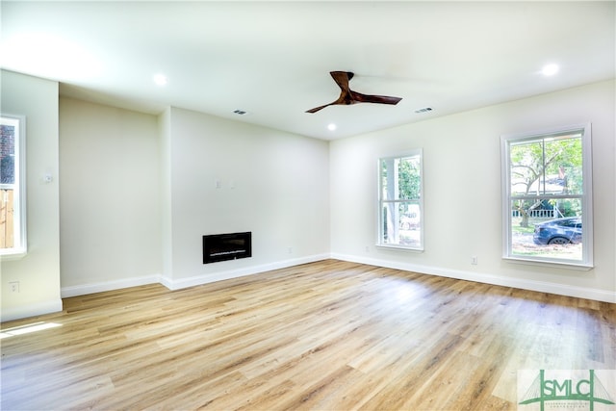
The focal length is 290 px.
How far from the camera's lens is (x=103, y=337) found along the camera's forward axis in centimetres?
270

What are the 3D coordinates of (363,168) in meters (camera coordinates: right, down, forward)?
(1.16, -0.77, 6.00)

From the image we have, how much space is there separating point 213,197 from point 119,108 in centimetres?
190

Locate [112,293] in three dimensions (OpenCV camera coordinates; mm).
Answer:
(-2800, 1252, 4086)

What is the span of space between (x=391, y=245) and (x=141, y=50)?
483 cm

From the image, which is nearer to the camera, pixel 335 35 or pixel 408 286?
pixel 335 35

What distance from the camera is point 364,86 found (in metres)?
3.54

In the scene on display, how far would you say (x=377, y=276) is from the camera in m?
4.86

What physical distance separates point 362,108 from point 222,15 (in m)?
2.59

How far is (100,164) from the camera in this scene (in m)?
4.18

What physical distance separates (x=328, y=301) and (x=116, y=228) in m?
3.33

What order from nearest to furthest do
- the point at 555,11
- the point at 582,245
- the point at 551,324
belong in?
1. the point at 555,11
2. the point at 551,324
3. the point at 582,245

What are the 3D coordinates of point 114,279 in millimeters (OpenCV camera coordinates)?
(-2895, 1106, 4266)

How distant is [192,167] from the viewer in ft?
14.7

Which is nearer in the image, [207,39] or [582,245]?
[207,39]

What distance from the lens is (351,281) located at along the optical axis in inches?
180

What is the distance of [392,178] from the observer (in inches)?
223

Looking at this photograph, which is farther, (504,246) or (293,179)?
(293,179)

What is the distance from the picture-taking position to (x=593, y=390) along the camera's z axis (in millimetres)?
1876

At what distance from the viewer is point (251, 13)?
221 cm

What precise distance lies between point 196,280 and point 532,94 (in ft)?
18.2

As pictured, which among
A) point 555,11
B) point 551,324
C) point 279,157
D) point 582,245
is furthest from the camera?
point 279,157

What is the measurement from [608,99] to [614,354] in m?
3.02
